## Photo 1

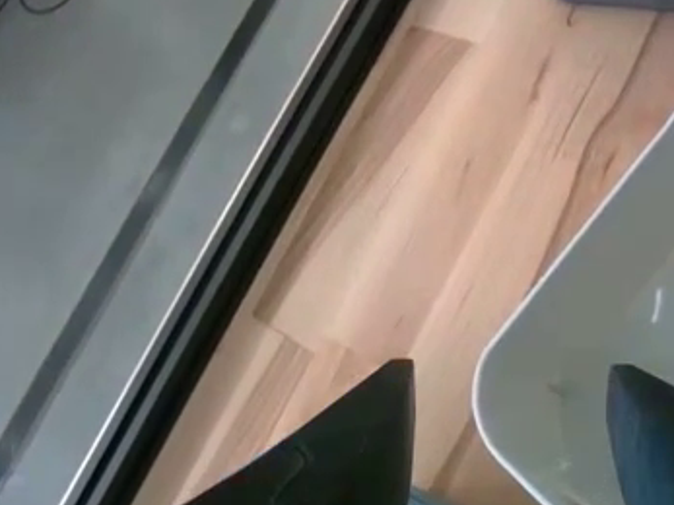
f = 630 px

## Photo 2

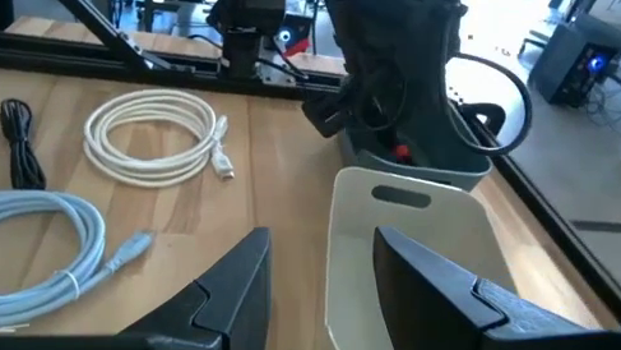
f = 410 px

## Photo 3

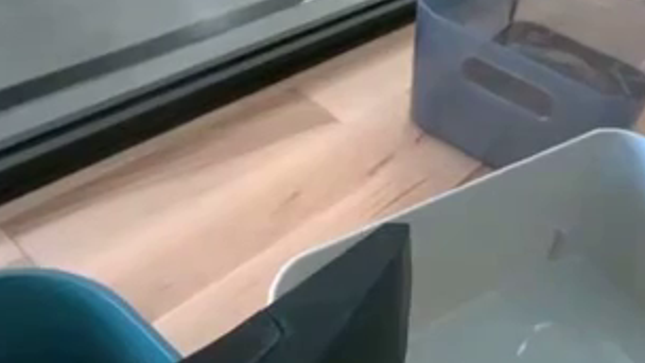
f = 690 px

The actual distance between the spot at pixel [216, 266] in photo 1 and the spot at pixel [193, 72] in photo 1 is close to 1.534 m.
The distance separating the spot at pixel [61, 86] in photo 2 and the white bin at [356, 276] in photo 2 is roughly 0.456 m.
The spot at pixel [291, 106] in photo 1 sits 0.333 m from the camera.
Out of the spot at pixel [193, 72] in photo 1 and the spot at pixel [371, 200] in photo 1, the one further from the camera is the spot at pixel [193, 72] in photo 1.
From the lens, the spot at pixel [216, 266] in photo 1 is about 0.324 m away.
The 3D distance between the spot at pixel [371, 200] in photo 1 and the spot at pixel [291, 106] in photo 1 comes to 0.066 m.
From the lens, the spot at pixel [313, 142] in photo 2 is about 0.557 m away.
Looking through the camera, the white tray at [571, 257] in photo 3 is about 0.338 m away.
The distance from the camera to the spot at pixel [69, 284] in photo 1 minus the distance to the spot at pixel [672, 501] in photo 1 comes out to 1.654 m.
